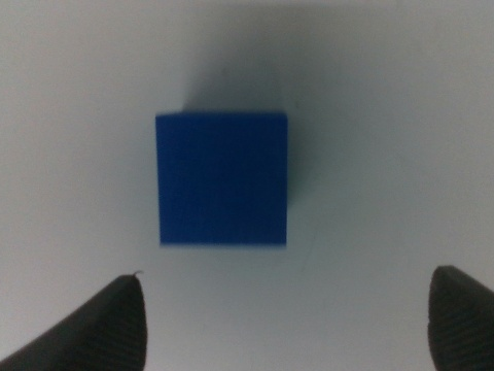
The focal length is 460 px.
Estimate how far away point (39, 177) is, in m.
0.231
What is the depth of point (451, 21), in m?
0.214
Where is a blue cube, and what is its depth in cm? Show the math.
Position in the image: (221, 179)
Edge pixels: (221, 112), (221, 245)
Size in pixels = 245 - 112 = 133 px
Physical size ≈ 5.1 cm
Depth = focal length × physical size / size in pixels = 460 × 5.1 / 133 = 17.6 cm
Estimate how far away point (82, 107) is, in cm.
22.4
